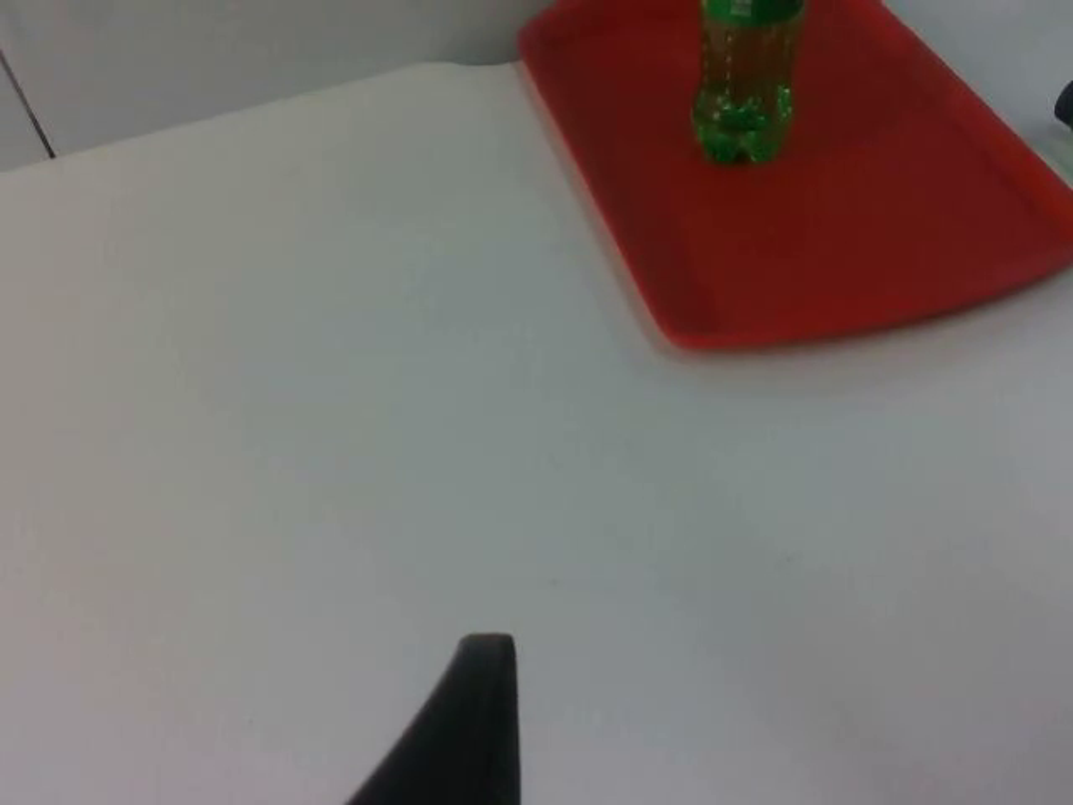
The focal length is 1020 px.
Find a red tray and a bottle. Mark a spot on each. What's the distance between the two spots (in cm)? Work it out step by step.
Red tray: at (902, 208), depth ~ 60.9 cm
Bottle: at (743, 108), depth ~ 61.5 cm
Difference in the image plane ~ 11.1 cm
Depth difference = 61.5 - 60.9 = 0.6 cm
Straight-line distance = sqrt(difference in the image plane**2 + depth difference**2) = sqrt(11.1**2 + 0.6**2) = 11.1 cm
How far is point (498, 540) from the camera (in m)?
0.48
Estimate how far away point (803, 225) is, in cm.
60.5
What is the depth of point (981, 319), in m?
0.55
